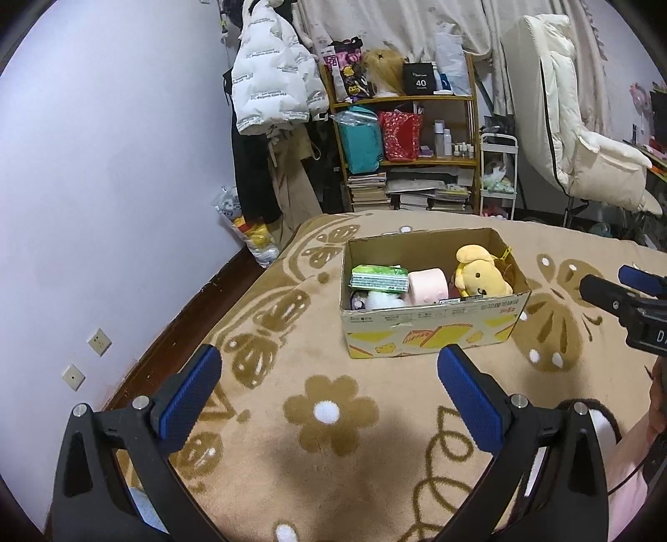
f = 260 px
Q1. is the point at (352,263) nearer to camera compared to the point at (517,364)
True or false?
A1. False.

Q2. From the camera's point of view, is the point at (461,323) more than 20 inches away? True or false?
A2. False.

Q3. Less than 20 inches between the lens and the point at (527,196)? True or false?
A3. False.

